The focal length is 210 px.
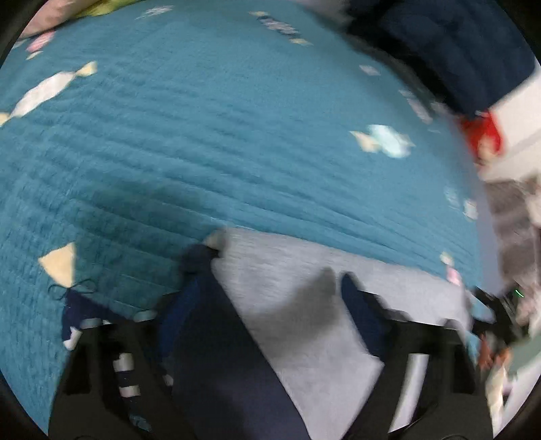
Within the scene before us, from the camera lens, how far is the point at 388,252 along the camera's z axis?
0.201m

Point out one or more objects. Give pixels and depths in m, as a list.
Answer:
- teal quilted bedspread [237,129]: 0.169 m
- soft grey-and-navy fleece garment [304,305]: 0.131 m

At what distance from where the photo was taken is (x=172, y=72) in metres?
0.162

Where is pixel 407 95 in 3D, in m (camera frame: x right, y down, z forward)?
(0.452, -0.403, 0.483)

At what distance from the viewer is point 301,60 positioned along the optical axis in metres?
0.263

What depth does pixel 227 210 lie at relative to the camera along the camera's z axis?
0.472 feet

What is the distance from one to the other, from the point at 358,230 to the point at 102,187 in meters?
0.223

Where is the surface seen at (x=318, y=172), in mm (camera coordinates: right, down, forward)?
(46, -43, 190)

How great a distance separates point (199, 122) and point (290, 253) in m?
0.131

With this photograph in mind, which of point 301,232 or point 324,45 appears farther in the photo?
point 324,45

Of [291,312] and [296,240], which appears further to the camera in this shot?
[296,240]

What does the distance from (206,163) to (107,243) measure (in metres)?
0.093

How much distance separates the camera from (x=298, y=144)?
19.2 cm

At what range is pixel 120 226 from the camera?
0.111m

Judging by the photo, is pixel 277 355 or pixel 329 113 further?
pixel 329 113

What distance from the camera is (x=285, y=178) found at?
0.172 m

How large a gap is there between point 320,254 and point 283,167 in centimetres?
8.0

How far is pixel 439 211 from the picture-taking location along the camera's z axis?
305mm
